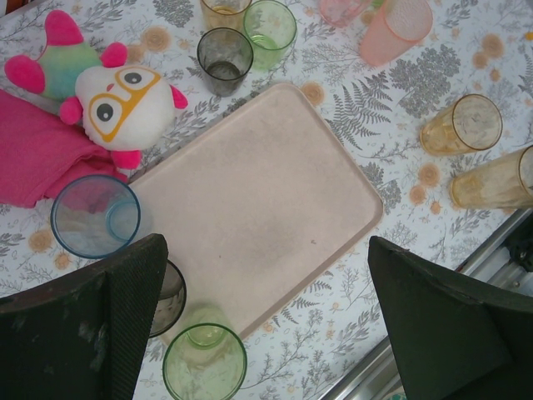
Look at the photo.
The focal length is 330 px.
### In the picture, is moving to the plush toy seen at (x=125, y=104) from the centre a move towards or away from the right edge?
away from

### Is it false that the plush toy sits left of the photo's centre?
no

